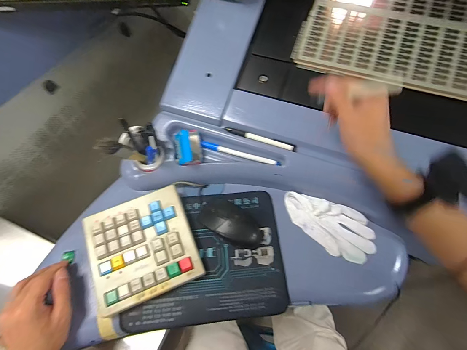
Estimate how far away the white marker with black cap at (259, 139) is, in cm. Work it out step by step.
Edges: (224, 128), (295, 149)
Actual size ~ 13.1 cm
Apparent size = sqrt((295 - 224)**2 + (149 - 128)**2) = 74 px
Focal length ~ 240 px
Depth = focal length * actual size / apparent size = 240 * 13.1 / 74 = 42.5 cm
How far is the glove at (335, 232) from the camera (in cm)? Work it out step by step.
Edges: (284, 205), (375, 237)
Actual size ~ 16.4 cm
Apparent size = sqrt((375 - 284)**2 + (237 - 205)**2) = 96 px
Depth = focal length * actual size / apparent size = 240 * 16.4 / 96 = 41.0 cm
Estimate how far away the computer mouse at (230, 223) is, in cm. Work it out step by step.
Edges: (203, 205), (261, 242)
Actual size ~ 11.7 cm
Apparent size = sqrt((261 - 203)**2 + (242 - 205)**2) = 69 px
Depth = focal length * actual size / apparent size = 240 * 11.7 / 69 = 40.7 cm
